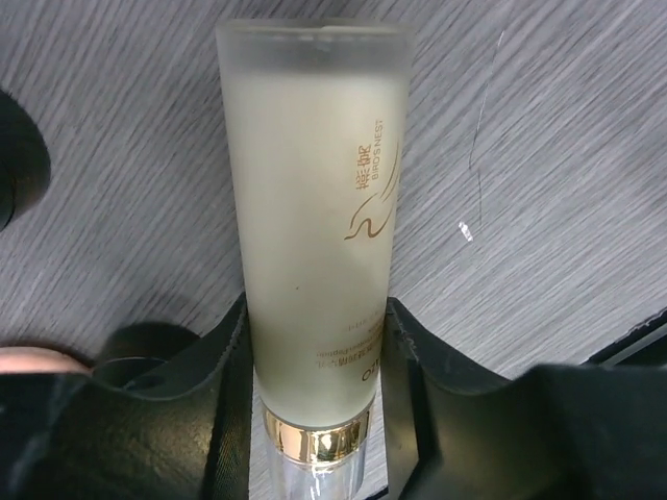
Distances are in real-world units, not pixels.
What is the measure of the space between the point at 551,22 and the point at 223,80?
9.0 cm

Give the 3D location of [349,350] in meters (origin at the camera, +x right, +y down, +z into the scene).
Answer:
(0.004, 0.028, 0.118)

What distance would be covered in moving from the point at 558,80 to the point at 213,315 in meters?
0.140

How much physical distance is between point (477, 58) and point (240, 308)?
0.101 m

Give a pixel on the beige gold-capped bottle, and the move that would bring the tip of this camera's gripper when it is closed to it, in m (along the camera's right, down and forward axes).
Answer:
[314,207], offset (-0.001, -0.028, -0.057)

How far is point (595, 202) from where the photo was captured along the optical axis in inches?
5.57

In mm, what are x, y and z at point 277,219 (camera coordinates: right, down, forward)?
(-13, -8, 95)

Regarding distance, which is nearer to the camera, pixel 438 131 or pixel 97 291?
pixel 438 131

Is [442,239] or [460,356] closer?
[460,356]

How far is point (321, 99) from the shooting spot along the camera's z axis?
8.0 centimetres

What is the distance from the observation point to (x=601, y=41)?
114mm

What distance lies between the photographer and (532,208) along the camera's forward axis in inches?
5.55

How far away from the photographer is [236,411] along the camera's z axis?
9.9 cm

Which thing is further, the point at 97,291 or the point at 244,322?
the point at 97,291

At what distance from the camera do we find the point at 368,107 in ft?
0.276

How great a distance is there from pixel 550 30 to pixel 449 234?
0.067 meters

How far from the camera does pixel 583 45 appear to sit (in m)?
0.114

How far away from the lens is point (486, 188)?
0.136 m
